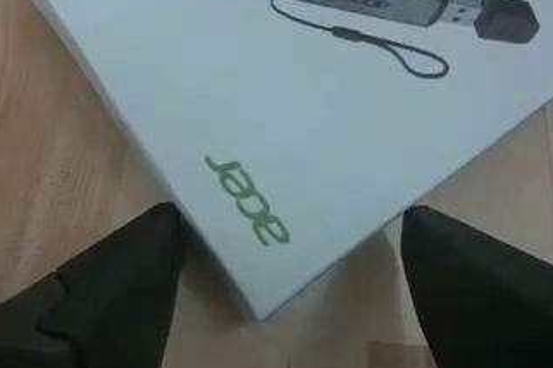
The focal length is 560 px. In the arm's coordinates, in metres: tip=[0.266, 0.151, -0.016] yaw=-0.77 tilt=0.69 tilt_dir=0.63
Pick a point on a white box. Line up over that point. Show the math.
White box: at (231, 88)
Going straight down, the gripper lands at: (293, 221)
Offset right in the image ≈ -0.013 m
Offset up in the image ≈ 0.026 m
Image right, in the arm's axes = (cos(yaw), sin(yaw)) = (cos(-0.77), sin(-0.77)) = (0.718, -0.696)
Image up, in the arm's axes = (-sin(yaw), cos(yaw)) = (0.696, 0.718)
Move = offset right * image right + offset up * image up = -0.013 * (0.718, -0.696) + 0.026 * (0.696, 0.718) = (0.009, 0.028) m
New position = tip + move = (0.266, 0.151) + (0.009, 0.028) = (0.275, 0.179) m
Length of the move = sqrt(0.009^2 + 0.028^2) = 0.029 m
Lined up to begin with (within 0.02 m)? 0.029 >= 0.02, so no
